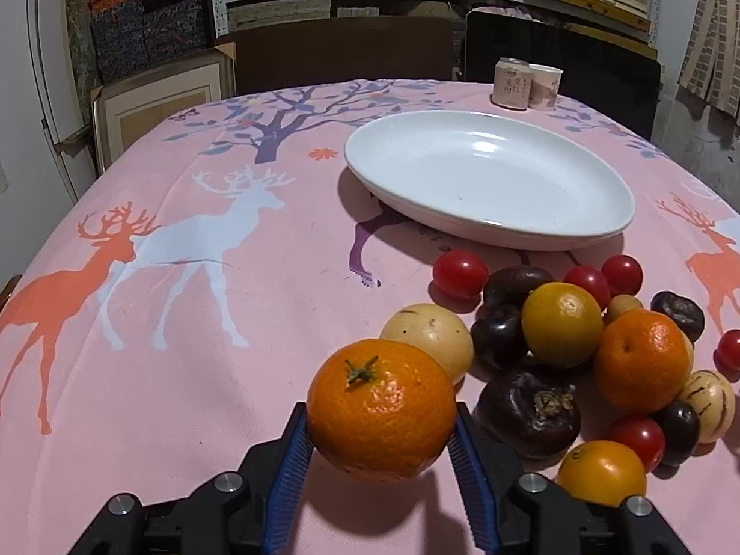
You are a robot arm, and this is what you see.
A straight line from the large orange at [383, 412] to the paper cup at [546, 79] would be 67.4 centimetres long.
The large orange at [383, 412] is approximately 4.3 centimetres in width.
